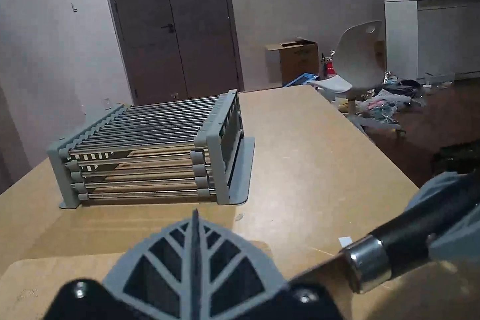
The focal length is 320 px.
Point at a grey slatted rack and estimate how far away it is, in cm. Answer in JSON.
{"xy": [179, 151], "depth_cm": 36.7}
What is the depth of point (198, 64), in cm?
426.9
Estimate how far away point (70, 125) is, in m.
2.48
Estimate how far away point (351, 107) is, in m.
2.35
